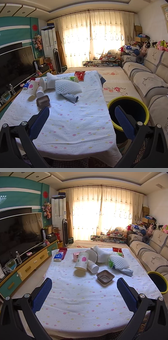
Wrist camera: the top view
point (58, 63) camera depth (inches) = 100.0
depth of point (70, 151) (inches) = 6.4
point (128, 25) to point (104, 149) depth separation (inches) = 68.5
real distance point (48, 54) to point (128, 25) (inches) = 120.0
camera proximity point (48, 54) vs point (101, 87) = point (101, 87)
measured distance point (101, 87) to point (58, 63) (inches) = 95.2
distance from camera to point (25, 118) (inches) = 10.7
